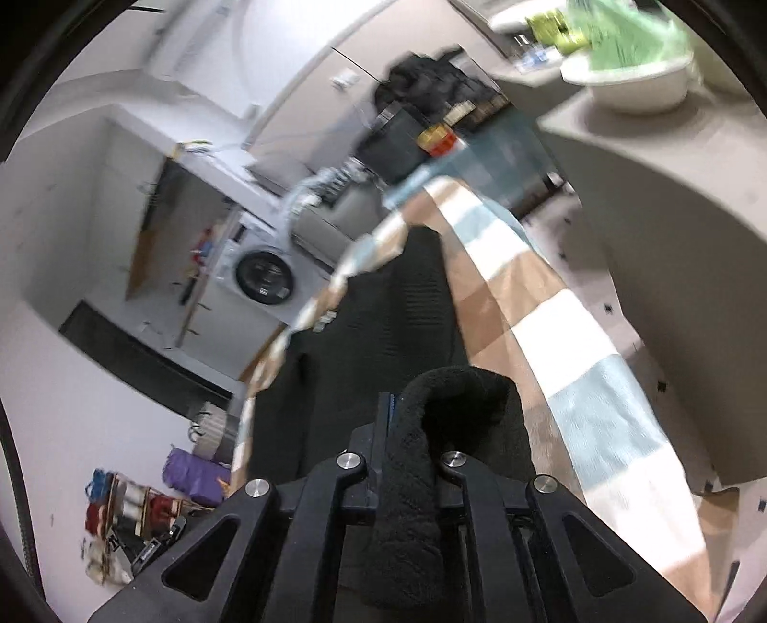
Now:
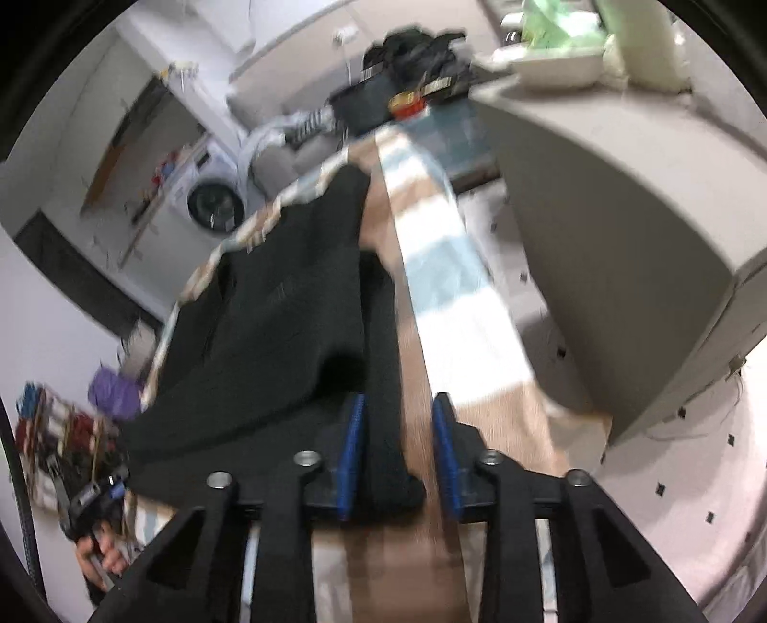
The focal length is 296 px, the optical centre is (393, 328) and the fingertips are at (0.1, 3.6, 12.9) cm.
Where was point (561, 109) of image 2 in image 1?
[665, 143]
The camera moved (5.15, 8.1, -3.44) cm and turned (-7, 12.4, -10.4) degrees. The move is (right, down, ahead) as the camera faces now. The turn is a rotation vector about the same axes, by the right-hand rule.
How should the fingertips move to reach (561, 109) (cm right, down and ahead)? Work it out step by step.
Match in image 1: (665, 143)
Lens distortion: too large to triangulate
Depth by eye ~ 16.6 cm
Right of the camera ~ 14.1 cm
Down from the camera ~ -18.3 cm
Offset = (right, down, depth) - fingertips = (14.1, -18.3, 16.6) - (0.1, 3.6, 12.9) = (14.0, -21.9, 3.7) cm
Is that point where the fingertips would close? no
